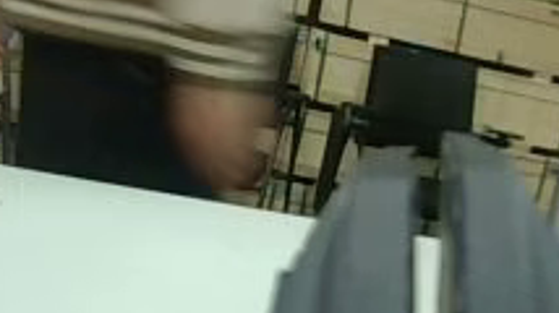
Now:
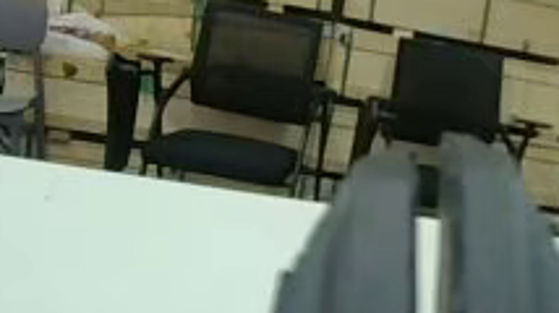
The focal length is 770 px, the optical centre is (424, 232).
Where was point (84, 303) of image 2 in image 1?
out of view
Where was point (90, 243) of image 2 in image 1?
[45, 252]
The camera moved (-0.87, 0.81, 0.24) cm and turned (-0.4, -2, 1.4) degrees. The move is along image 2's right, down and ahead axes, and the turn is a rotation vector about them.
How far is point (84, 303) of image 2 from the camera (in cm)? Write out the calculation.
In image 1: out of view, so can't triangulate
Estimated depth ≈ 41.5 cm
